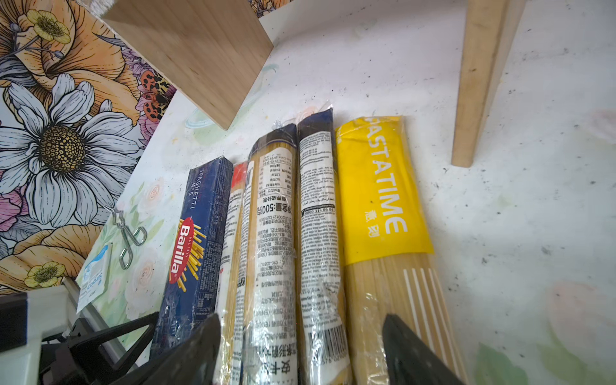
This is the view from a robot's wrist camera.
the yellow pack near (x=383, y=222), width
6.4 cm.

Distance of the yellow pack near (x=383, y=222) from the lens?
17.3 cm.

